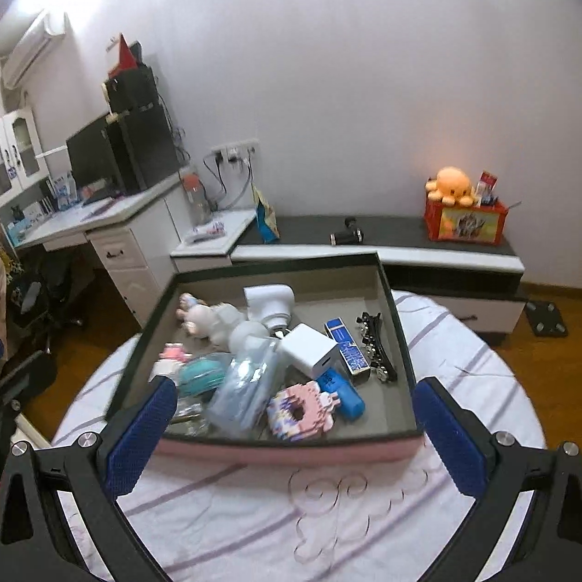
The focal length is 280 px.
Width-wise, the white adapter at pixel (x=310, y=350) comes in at 53 mm.
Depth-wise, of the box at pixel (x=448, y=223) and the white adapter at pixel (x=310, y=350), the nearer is the white adapter.
